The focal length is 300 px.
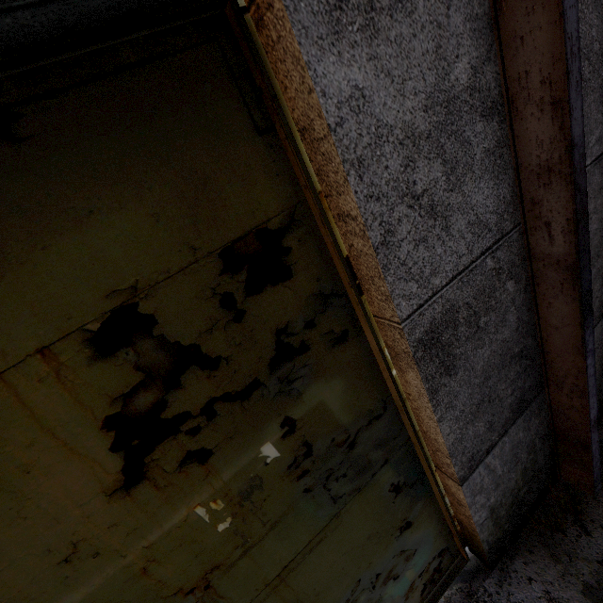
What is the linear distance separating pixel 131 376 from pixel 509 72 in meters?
2.12

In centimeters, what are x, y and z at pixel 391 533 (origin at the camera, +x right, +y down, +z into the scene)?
(61, 157, 204)

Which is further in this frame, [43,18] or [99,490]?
[99,490]

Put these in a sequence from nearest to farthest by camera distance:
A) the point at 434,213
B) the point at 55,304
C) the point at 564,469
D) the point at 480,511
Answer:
1. the point at 55,304
2. the point at 434,213
3. the point at 480,511
4. the point at 564,469

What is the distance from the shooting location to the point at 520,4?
4.13 ft

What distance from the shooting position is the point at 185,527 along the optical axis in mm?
1322

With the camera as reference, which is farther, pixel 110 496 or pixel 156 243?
pixel 110 496

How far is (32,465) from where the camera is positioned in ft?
3.34

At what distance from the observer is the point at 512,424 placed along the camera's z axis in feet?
6.92

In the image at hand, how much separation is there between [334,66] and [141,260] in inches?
37.2

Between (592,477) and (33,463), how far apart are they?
3574 mm

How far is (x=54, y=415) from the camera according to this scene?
1.02 meters

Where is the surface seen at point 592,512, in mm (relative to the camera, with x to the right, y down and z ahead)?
(2357, 1708, 2445)

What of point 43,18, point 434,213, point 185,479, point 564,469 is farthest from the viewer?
point 564,469

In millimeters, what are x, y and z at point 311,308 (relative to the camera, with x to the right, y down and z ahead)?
(47, 33, 1424)

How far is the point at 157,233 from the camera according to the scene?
42.1 inches

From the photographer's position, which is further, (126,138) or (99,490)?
(99,490)

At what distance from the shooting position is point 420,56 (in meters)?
1.20

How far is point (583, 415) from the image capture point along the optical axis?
215 centimetres

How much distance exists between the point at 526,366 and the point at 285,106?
2.18m

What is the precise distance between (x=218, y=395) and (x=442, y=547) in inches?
95.2

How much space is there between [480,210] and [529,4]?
0.82 metres

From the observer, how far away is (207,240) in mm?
1152
